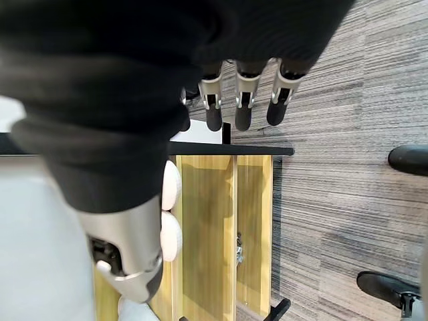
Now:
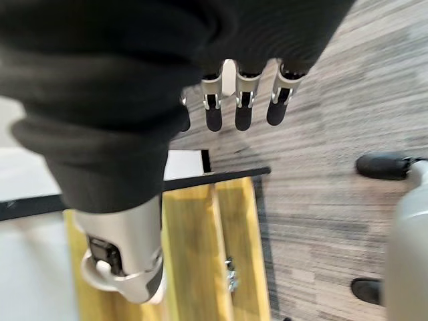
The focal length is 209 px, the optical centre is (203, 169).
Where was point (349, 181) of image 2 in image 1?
[377, 172]
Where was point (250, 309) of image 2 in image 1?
[251, 286]
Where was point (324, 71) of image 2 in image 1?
[373, 47]
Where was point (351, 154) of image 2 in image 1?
[385, 143]
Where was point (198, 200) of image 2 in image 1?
[217, 171]
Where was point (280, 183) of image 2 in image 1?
[301, 166]
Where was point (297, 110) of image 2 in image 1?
[335, 89]
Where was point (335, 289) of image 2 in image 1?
[340, 278]
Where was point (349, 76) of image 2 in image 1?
[400, 57]
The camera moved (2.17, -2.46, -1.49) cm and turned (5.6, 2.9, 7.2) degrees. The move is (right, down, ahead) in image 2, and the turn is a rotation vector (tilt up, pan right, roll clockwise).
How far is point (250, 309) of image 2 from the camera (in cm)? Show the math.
Match in image 1: (251, 286)
Lens distortion: small
Without the rotation = (251, 286) rotated by (-5.6, -2.9, -7.2) degrees = (259, 306)
Parallax in x = 259 - 250 = 9 px, too small to triangulate
Estimated depth ≈ 66.0 cm
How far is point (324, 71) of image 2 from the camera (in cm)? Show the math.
Match in image 1: (373, 47)
Lens distortion: small
Without the rotation = (373, 47) rotated by (-5.6, -2.9, -7.2) degrees = (334, 59)
Parallax in y = 59 - 71 = -12 px
Pixels from centre = 59 - 169 = -110 px
Depth = (focal length · move down - pixels from centre · move ahead) / parallax = (209 · (-2.46) - (-110) · (-1.49)) / (-12) = (-514.14 - 163.9) / (-12) = -678.04 / (-12) = 56.5 cm
